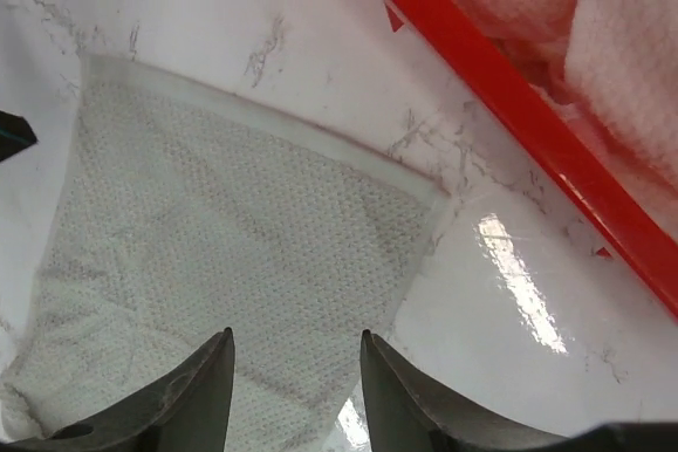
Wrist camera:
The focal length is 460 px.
[INFO] Euclidean distance to the red tray @ (629, 230) from fingertips: 11.6 cm
[INFO] lateral move to align with the pale pink towel @ (598, 57): right: 9.9 cm
[INFO] forward fingertip travel left to the pale pink towel @ (598, 57): 6.9 cm
